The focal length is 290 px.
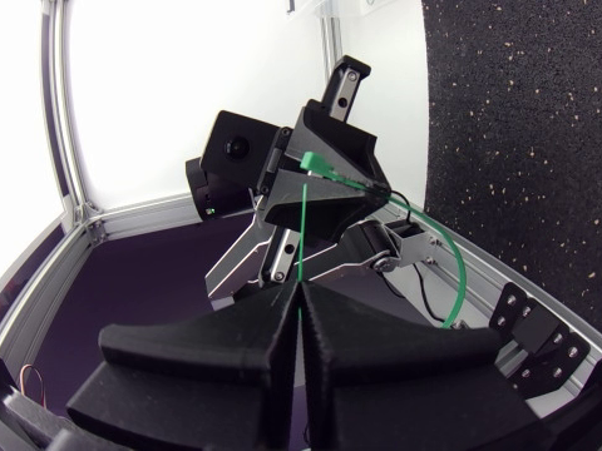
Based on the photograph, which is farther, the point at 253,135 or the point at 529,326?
the point at 529,326

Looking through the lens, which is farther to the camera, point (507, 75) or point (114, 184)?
point (114, 184)

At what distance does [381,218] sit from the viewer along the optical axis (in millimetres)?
607

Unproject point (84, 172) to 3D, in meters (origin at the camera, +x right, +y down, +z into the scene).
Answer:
(-0.595, -0.138, 0.609)

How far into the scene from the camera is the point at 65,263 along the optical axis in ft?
1.58

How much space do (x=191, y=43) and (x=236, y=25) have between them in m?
0.12

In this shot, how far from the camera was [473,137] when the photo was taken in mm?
336

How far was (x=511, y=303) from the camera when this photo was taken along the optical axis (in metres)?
0.29

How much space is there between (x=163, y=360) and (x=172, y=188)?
0.76 m

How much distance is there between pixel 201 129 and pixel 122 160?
23.5 centimetres

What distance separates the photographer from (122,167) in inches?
25.37

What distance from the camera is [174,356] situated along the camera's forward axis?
3.9 centimetres

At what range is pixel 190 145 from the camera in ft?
2.24

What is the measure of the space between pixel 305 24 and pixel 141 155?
564 millimetres

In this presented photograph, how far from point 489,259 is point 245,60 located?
69.2cm

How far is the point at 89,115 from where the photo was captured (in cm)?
55.7

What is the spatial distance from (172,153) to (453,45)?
67.2 centimetres

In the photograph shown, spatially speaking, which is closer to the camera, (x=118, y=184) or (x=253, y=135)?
(x=253, y=135)

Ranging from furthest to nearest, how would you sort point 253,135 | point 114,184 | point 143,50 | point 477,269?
point 114,184 → point 143,50 → point 477,269 → point 253,135

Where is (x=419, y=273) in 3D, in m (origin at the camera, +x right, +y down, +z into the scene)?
(0.244, 0.102, 0.549)

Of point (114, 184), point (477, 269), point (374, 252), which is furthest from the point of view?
point (114, 184)

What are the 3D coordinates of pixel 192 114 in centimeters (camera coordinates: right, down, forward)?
(-27.8, -28.1, 65.2)

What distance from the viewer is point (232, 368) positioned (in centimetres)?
3.9
